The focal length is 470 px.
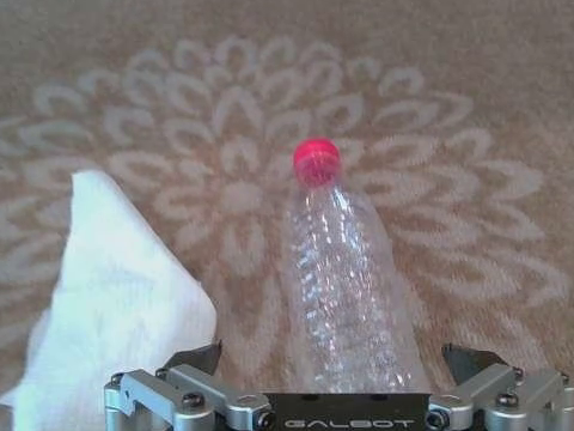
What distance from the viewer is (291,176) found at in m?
0.36

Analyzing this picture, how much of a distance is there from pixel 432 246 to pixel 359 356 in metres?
0.10

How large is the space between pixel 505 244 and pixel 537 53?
0.26 meters

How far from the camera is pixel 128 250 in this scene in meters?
0.29

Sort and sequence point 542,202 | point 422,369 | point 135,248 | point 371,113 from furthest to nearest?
point 371,113 > point 542,202 > point 135,248 > point 422,369

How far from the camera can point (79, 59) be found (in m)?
0.47

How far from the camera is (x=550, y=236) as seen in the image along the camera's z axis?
1.049ft

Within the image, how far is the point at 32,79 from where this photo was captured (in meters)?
0.45

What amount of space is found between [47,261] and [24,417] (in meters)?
0.12

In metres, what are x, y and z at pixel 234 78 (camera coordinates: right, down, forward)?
(-0.048, -0.127, 0.445)

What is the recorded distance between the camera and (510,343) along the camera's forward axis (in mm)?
269

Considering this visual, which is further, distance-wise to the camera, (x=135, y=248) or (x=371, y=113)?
(x=371, y=113)

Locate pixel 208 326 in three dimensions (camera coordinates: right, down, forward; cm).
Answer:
(-4.4, 6.3, 26.2)

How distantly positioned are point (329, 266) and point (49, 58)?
35.6cm

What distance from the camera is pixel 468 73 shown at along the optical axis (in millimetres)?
447

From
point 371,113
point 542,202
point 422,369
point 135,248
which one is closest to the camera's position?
point 422,369

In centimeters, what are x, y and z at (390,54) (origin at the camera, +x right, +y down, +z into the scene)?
(10.3, -15.9, 46.9)

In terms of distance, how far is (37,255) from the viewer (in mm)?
317

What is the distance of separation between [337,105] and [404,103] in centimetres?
6.0

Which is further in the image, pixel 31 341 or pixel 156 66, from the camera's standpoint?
pixel 156 66

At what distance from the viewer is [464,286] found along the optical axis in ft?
0.97

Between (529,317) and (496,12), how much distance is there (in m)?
0.38
